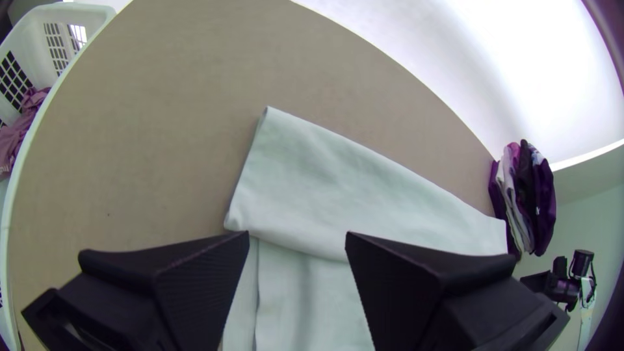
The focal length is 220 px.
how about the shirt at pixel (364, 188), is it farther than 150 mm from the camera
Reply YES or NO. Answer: YES
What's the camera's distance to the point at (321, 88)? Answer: I'd estimate 261 mm.
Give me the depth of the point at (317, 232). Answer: Approximately 215 mm.
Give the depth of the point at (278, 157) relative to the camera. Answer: It's roughly 216 mm from the lens.
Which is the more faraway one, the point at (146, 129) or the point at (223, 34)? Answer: The point at (223, 34).
